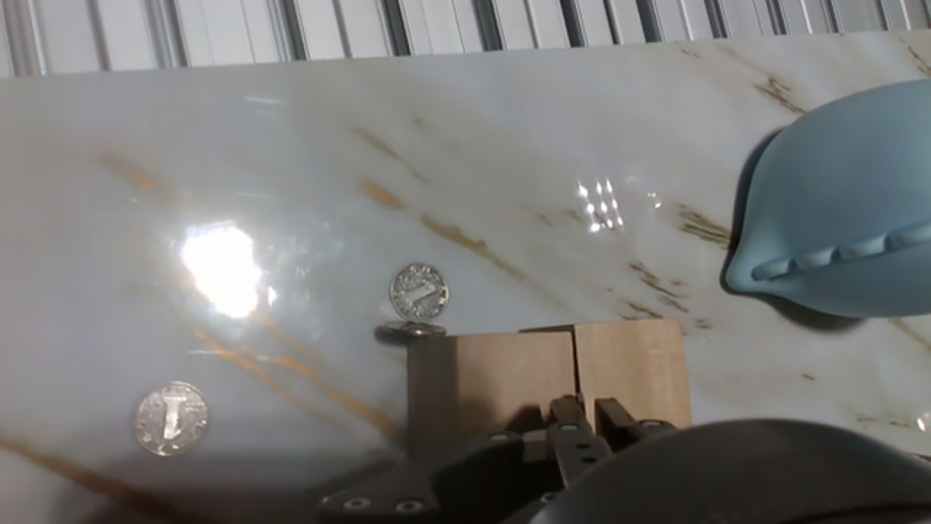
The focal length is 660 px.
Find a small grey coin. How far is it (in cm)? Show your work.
Position in the image: (169, 427)
Opposite edges: (156, 390), (186, 451)
Span in the image = sqrt((186 - 156)^2 + (451 - 390)^2) = 68 px
Physical span ≈ 2.4 cm
Distance = focal length * physical span / span in the image = 660 * 2.4 / 68 = 23.3 cm
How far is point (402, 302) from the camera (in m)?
0.266
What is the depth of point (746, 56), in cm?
35.9
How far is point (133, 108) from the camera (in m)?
0.238
